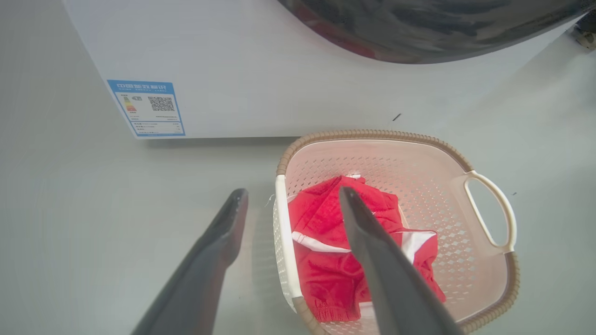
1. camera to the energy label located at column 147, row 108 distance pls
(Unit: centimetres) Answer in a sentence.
Its depth is about 28.1 centimetres.
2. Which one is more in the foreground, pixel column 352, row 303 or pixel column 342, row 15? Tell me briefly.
Going with pixel column 342, row 15.
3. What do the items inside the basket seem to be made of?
They seem to be made of fabric.
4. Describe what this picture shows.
Two dark gripper fingers are above a pale laundry basket with red and white cloth in it, next to a white appliance with a dark curved door and a blue and white label.
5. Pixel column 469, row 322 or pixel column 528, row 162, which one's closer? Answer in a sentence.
Pixel column 469, row 322 is the nearer one.
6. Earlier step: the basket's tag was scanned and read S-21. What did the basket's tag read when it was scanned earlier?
It read S-21.
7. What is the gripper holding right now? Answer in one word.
Nothing
